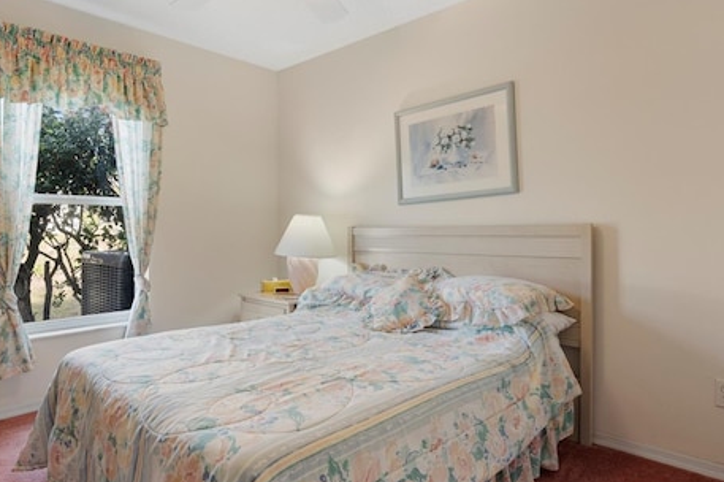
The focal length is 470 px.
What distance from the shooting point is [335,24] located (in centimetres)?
323

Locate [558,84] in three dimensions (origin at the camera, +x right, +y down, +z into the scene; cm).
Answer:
(104, -84, 267)

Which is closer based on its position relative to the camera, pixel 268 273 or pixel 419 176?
pixel 419 176

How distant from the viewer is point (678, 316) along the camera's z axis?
237 cm

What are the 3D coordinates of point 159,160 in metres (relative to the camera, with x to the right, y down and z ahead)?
(-1.45, -0.57, 3.20)

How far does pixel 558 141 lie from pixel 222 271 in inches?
101

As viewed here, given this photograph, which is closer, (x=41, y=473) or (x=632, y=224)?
(x=41, y=473)

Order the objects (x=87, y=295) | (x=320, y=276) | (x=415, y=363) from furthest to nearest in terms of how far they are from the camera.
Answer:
(x=320, y=276) > (x=87, y=295) > (x=415, y=363)

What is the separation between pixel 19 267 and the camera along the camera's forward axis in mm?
2645

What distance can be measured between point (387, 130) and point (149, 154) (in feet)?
5.57

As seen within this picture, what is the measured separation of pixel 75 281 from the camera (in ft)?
9.81

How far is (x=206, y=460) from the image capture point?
1.13 m

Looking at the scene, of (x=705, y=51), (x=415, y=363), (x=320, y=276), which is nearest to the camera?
(x=415, y=363)

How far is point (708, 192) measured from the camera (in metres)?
2.29

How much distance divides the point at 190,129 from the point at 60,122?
91cm

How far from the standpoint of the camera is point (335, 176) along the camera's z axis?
12.2 feet

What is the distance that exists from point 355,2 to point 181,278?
2.28 meters

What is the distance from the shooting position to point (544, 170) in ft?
9.00

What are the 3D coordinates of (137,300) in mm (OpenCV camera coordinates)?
(-1567, 413, 3104)

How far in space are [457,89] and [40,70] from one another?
2554 mm

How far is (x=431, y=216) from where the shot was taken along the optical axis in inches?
125

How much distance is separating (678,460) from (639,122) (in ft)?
5.23

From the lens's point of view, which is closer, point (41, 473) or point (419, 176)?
point (41, 473)
